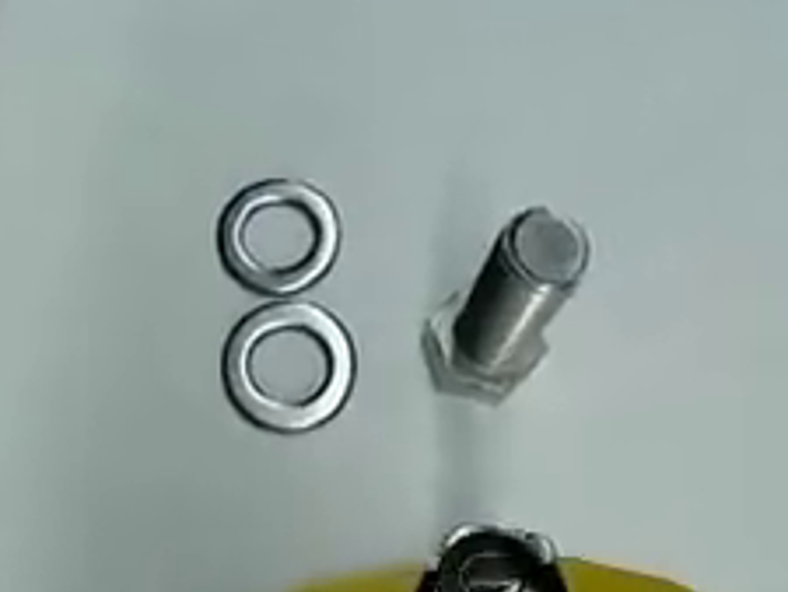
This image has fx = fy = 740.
Question: How wide is the small silver washer located at x=285, y=317, so I know how far to open the claw?
Answer: 0.034 m.

Question: From the camera, how far is the small silver washer located at x=285, y=317?
Answer: 0.198 m.

